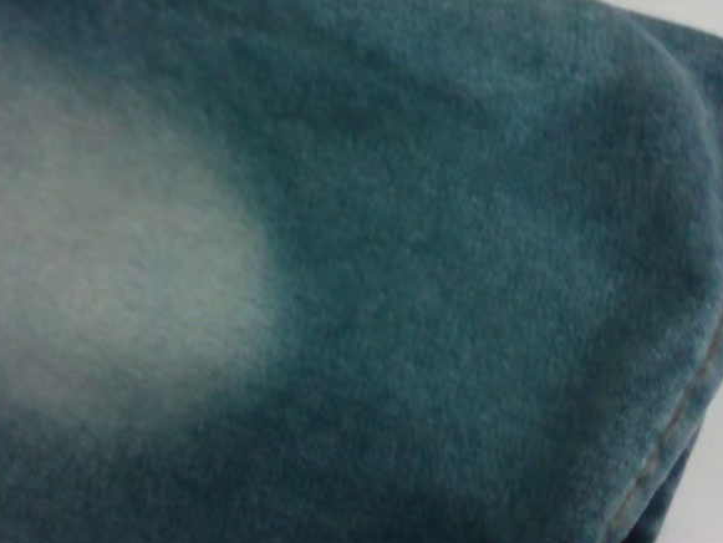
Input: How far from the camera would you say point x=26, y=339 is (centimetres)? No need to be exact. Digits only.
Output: 20
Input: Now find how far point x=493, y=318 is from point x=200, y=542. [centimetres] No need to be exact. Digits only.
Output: 9
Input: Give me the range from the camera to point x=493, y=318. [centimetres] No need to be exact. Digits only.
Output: 20
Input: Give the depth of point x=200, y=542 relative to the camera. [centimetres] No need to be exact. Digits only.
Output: 19
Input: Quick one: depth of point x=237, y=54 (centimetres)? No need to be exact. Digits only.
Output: 21
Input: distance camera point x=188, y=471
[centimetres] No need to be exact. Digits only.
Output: 20
